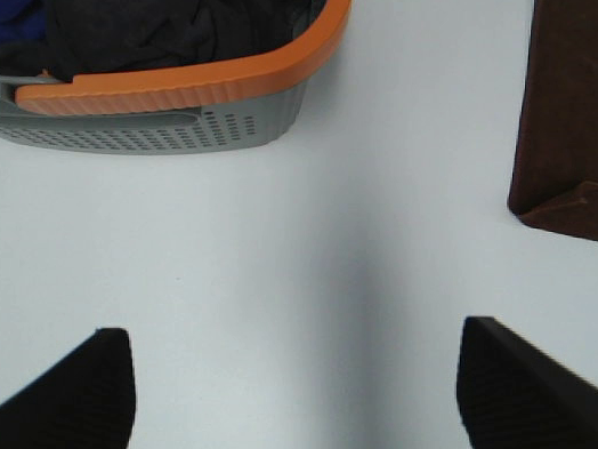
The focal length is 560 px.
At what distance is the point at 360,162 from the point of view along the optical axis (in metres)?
0.428

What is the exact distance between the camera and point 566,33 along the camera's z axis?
44.3cm

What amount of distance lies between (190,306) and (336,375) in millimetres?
117

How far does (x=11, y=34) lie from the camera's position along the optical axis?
35.6 cm

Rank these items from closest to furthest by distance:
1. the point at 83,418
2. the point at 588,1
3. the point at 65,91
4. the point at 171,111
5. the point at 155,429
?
1. the point at 83,418
2. the point at 65,91
3. the point at 171,111
4. the point at 155,429
5. the point at 588,1

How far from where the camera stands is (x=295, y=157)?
0.427 m

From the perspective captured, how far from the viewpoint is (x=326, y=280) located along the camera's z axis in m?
0.418

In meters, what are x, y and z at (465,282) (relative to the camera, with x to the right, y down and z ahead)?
(0.123, 0.043, 0.422)

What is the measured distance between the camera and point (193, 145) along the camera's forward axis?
38.1 centimetres

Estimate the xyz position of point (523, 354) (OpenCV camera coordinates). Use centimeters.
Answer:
(4.0, 2.3, 10.1)

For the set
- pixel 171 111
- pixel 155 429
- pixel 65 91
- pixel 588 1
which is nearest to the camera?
pixel 65 91

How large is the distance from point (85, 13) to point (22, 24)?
4.7 cm

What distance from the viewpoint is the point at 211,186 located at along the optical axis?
42.2cm

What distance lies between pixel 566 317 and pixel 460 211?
0.108 meters

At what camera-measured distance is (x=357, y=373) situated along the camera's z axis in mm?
412

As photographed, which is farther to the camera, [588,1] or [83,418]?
[588,1]

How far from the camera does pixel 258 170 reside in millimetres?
425

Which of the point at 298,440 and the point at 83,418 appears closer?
the point at 83,418

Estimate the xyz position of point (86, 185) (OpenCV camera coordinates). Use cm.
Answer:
(-15.8, -2.9, 41.8)

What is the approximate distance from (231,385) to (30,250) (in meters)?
0.176

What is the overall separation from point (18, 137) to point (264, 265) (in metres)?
0.186

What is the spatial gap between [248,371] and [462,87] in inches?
10.60

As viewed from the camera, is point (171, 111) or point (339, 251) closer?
point (171, 111)
